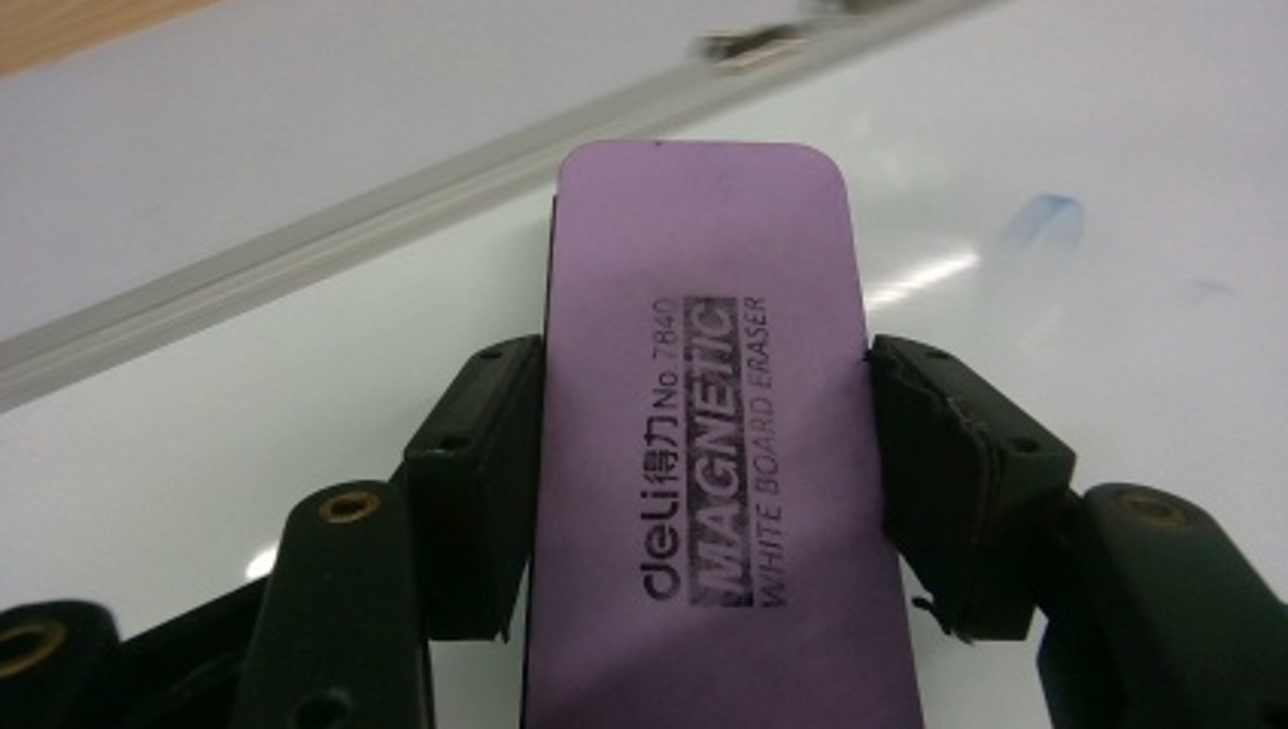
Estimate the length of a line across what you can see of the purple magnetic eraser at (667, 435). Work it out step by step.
True size ≈ 4.4 cm
Edge pixels: (545, 435), (873, 435)
Size in the image = 873 − 545 = 328 px
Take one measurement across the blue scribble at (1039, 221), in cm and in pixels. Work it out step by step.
True size ≈ 1.4 cm
Edge pixels: (1013, 221), (1082, 221)
Size in the image = 1082 − 1013 = 69 px
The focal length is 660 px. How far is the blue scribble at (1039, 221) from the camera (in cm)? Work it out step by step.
Distance = focal length × true size ÷ size in the image = 660 × 1.4 ÷ 69 = 13.4 cm
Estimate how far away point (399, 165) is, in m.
0.171
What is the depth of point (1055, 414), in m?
0.124
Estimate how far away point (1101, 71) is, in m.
0.154
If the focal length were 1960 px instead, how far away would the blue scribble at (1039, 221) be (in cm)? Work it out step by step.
Distance = focal length × true size ÷ size in the image = 1960 × 1.4 ÷ 69 = 39.8 cm
